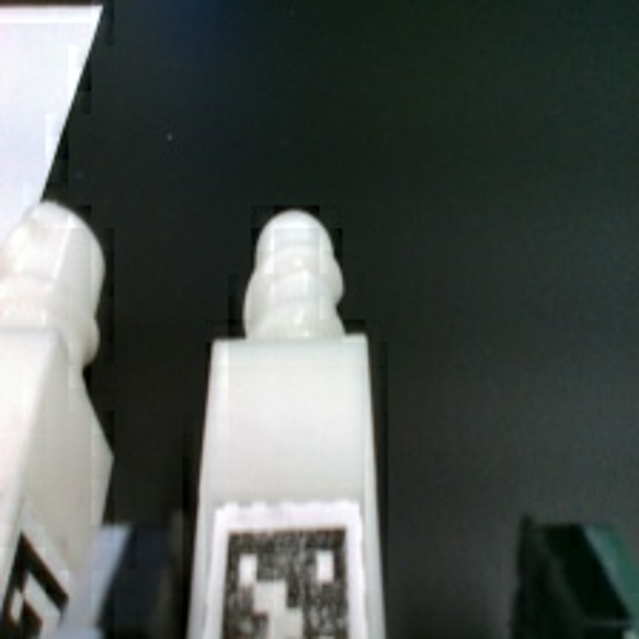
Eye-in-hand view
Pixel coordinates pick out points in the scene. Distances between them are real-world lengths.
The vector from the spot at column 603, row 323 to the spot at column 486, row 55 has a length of 73 millimeters.
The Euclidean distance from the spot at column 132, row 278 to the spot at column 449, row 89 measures 113 millimeters.
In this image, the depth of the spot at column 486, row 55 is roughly 170 millimeters.
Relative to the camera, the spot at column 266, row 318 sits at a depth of 98 millimeters.
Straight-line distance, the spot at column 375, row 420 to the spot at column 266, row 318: 35 millimeters.
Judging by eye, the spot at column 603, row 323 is 127 millimeters from the camera.
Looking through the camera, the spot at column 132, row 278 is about 132 millimeters away.
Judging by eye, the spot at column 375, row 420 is 116 millimeters from the camera.
